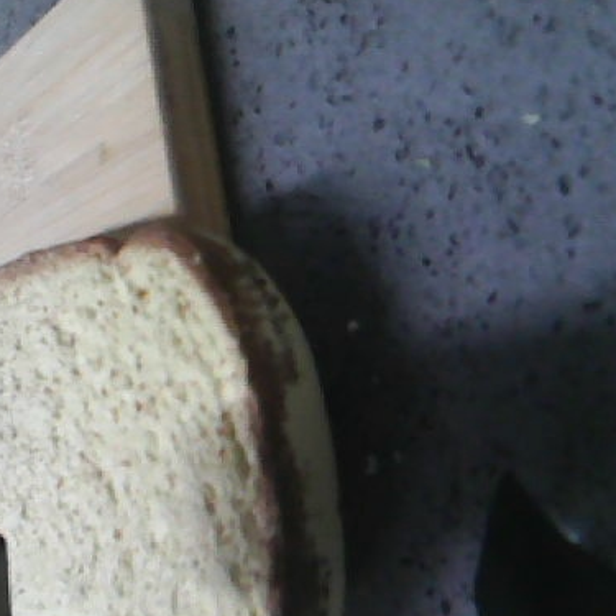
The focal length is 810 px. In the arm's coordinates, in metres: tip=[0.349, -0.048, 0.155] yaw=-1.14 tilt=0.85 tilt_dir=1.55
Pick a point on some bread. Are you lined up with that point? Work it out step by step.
Bread: at (119, 396)
Spot straight below the gripper: (437, 513)
Offset right in the image ~ -0.051 m
Offset up in the image ~ 0.022 m
Image right, in the arm's axes = (cos(yaw), sin(yaw)) = (cos(-1.14), sin(-1.14)) = (0.418, -0.909)
Image up, in the arm's axes = (-sin(yaw), cos(yaw)) = (0.909, 0.418)
Move = offset right * image right + offset up * image up = -0.051 * (0.418, -0.909) + 0.022 * (0.909, 0.418) = (-0.001, 0.056) m
Target = tip + move = (0.349, -0.048) + (-0.001, 0.056) = (0.348, 0.008) m
Length of the move = sqrt((-0.001)**2 + 0.056**2) = 0.056 m
Lined up (within 0.02 m)? 0.056 >= 0.02, so no
